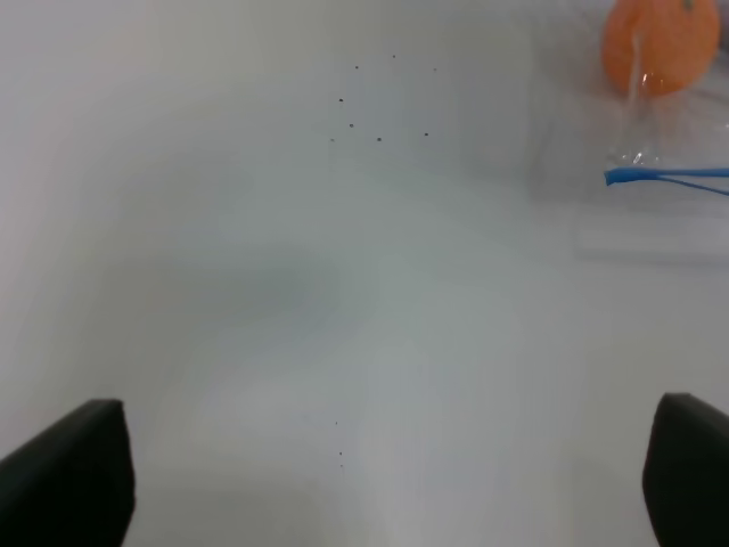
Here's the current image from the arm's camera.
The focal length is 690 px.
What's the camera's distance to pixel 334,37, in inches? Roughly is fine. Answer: 20 in.
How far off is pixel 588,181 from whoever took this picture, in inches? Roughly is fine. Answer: 16 in.
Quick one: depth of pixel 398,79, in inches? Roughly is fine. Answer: 19 in.
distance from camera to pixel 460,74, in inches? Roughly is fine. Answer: 19 in.
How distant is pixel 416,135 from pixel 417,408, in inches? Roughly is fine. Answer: 8 in.
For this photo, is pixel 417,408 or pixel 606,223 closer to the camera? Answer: Pixel 417,408.
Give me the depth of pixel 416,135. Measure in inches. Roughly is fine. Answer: 18 in.
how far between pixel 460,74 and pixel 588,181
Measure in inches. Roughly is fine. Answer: 5 in.
